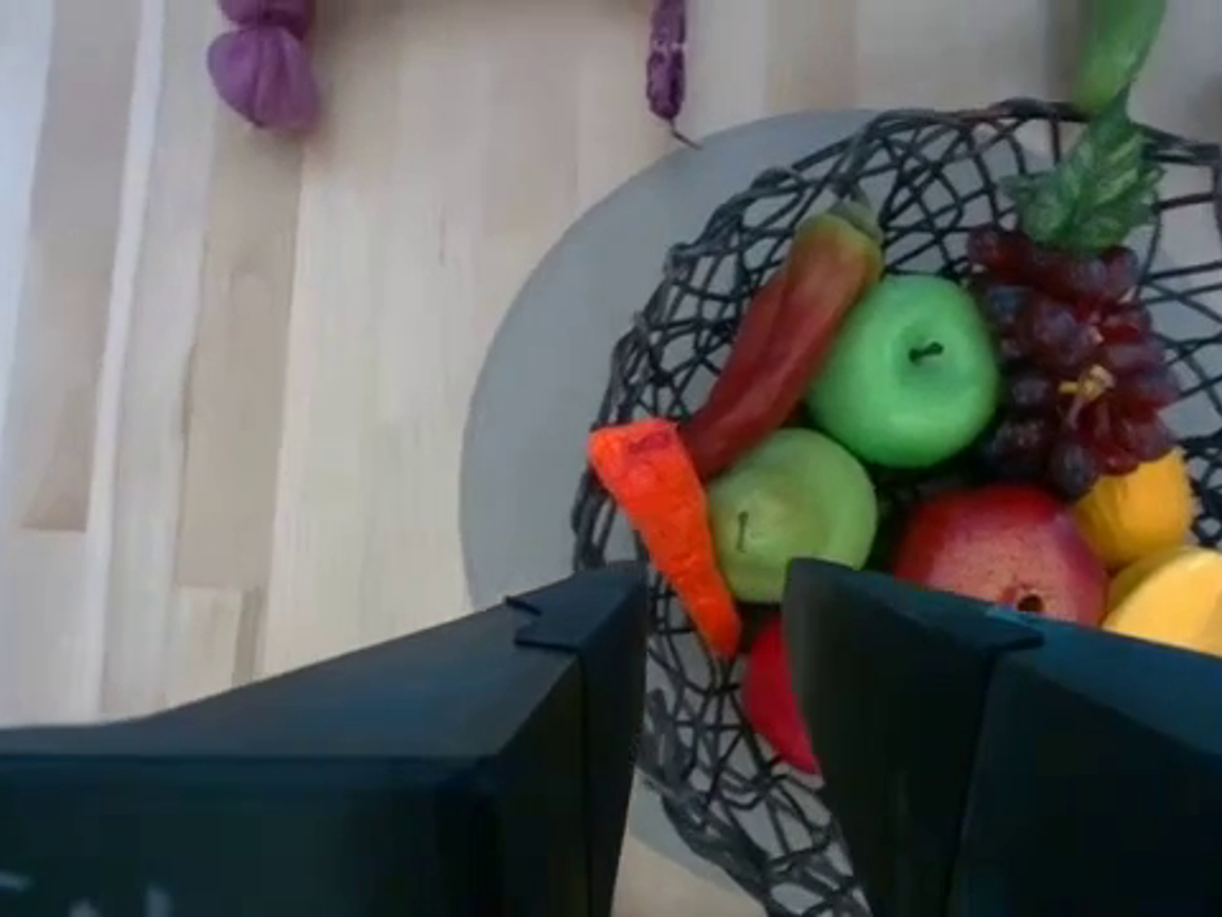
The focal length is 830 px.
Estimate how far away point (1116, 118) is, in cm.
27.3
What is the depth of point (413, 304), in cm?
40.4
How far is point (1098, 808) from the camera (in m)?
0.051
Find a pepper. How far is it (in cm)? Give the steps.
Position in the image: (808, 296)
Edges: (745, 316), (820, 364)
Span in pixels = sqrt((820 - 745)^2 + (364 - 316)^2) = 89 px
Physical span: about 3.3 cm
Distance = focal length * physical span / span in pixels = 830 * 3.3 / 89 = 30.8 cm
